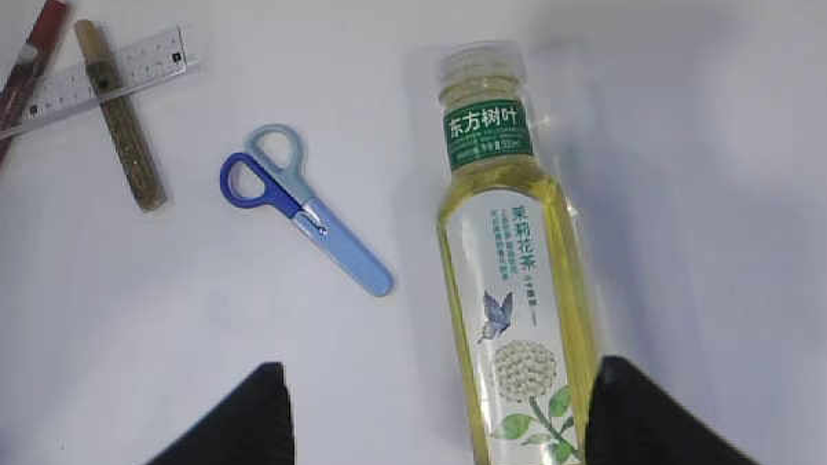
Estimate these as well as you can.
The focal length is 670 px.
Input: A sideways reach starts at the bottle @ 509,245 and ends at the blue scissors. Which image direction is that, left or right?
Output: left
Input: Suppose a light puff of air blows the blue scissors slightly toward the camera's right. Do the blue scissors and the bottle @ 509,245 end up further apart or closer together?
Output: closer together
